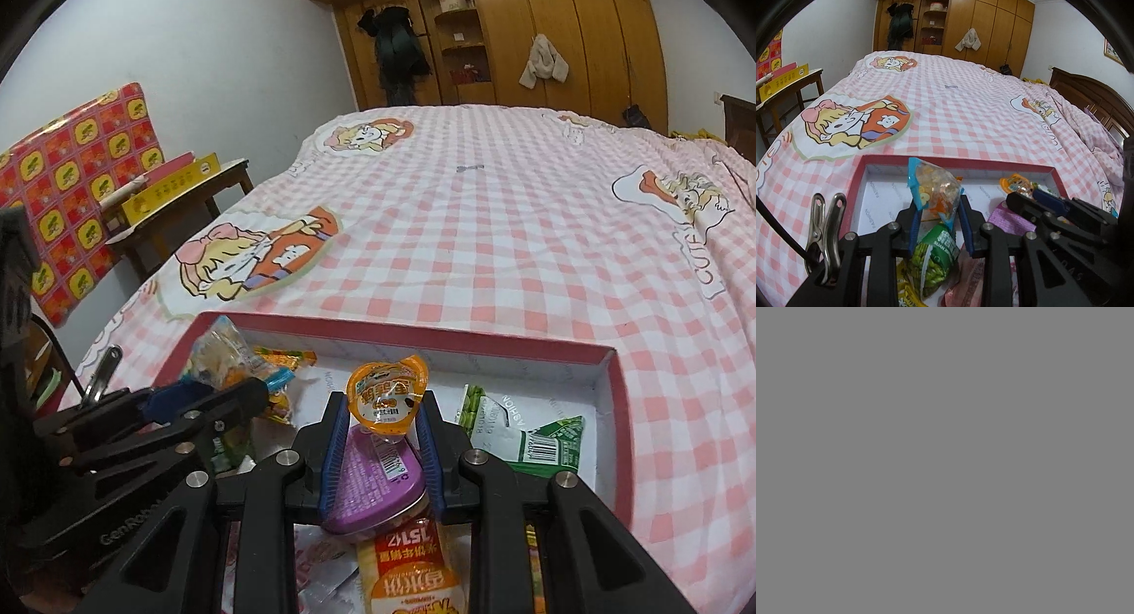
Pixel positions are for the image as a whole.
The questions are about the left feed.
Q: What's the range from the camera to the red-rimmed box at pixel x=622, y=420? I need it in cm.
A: The camera is 9 centimeters from the red-rimmed box at pixel x=622, y=420.
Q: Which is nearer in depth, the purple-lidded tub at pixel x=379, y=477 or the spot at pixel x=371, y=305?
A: That's the purple-lidded tub at pixel x=379, y=477.
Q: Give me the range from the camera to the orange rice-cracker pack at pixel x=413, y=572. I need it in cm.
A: 8 centimeters from the camera.
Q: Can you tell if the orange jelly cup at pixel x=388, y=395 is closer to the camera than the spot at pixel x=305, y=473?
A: No
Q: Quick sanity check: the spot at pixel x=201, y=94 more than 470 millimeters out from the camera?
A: Yes
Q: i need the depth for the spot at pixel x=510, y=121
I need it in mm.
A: I'd estimate 694 millimeters.
